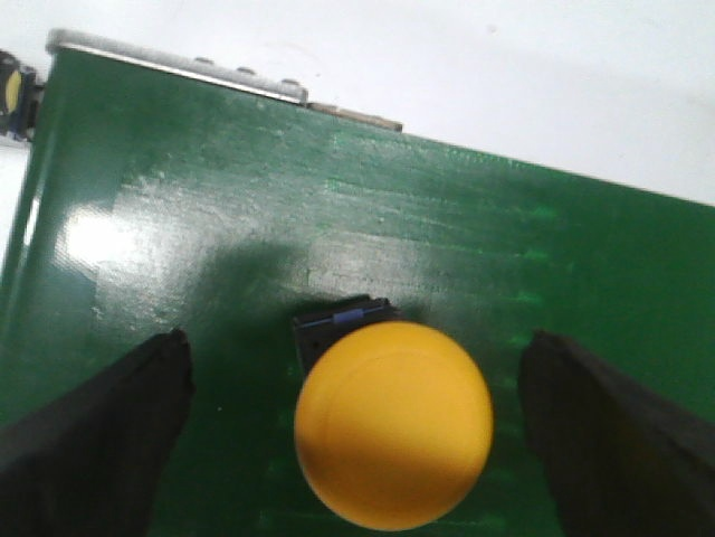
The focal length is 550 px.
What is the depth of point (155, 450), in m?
0.10
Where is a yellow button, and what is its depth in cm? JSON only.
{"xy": [393, 413], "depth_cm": 10.8}
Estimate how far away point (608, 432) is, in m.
0.08
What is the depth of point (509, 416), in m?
0.18
